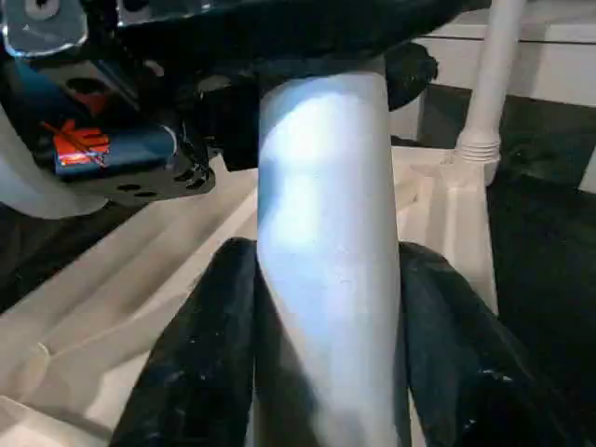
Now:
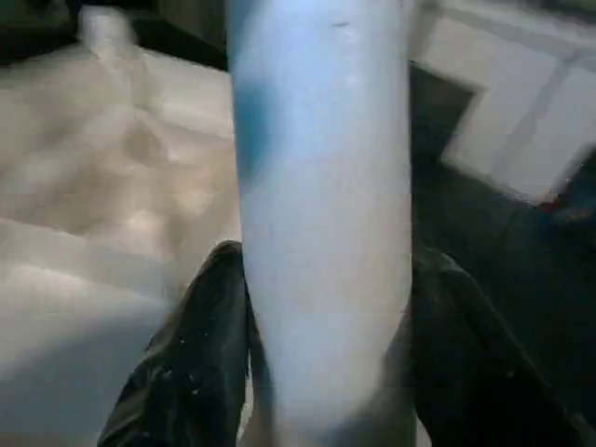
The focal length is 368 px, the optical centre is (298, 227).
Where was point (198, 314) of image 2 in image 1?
on the gripper
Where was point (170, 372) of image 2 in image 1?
on the gripper
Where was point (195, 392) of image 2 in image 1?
on the gripper
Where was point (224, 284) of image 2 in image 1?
on the gripper
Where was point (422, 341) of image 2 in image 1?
on the gripper
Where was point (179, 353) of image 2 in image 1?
on the gripper
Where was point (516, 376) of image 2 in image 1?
on the gripper
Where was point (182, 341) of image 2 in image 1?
on the gripper
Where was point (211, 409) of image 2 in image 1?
on the gripper
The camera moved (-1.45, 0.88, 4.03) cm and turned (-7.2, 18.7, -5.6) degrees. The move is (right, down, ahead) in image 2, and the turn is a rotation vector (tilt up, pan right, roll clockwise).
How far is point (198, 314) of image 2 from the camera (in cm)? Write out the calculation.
Same point in image 1: it moves with the camera, so can't triangulate
Estimated depth ≈ 6.9 cm
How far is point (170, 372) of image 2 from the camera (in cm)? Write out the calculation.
Same point in image 1: it moves with the camera, so can't triangulate
Estimated depth ≈ 5.8 cm
